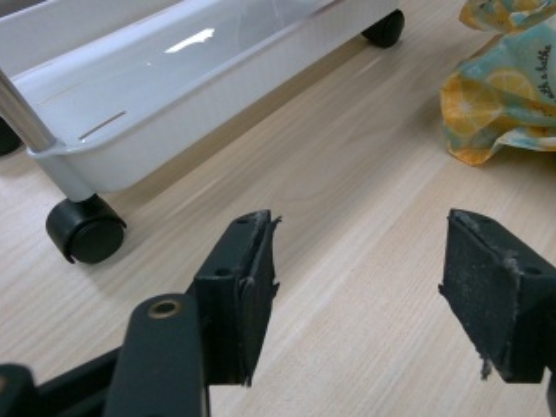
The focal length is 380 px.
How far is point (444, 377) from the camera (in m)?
0.18
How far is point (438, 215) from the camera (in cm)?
24.4
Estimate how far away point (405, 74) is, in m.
0.34
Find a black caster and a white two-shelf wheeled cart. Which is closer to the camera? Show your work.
Black caster: pixel (87, 226), depth: about 21.6 cm
White two-shelf wheeled cart: pixel (109, 80), depth: about 29.8 cm
Depths: 21.6 < 29.8
Answer: black caster
